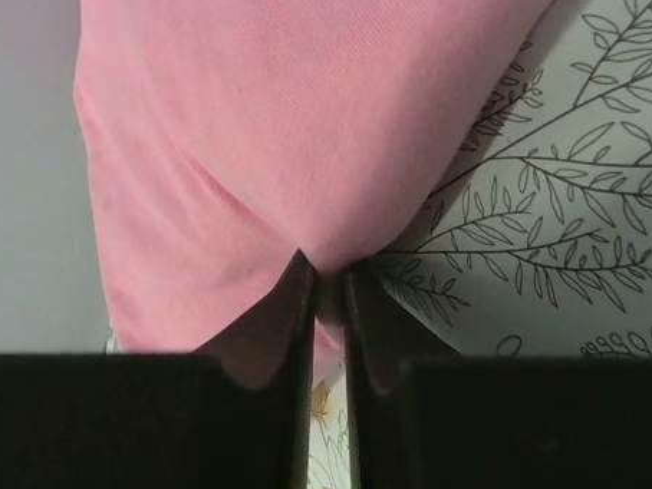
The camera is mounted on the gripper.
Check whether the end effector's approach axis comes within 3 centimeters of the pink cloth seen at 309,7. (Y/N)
N.

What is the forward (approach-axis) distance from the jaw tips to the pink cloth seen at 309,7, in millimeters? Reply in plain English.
In the pointing direction, the distance still to close between the jaws and the pink cloth seen at 309,7 is 29 millimeters.

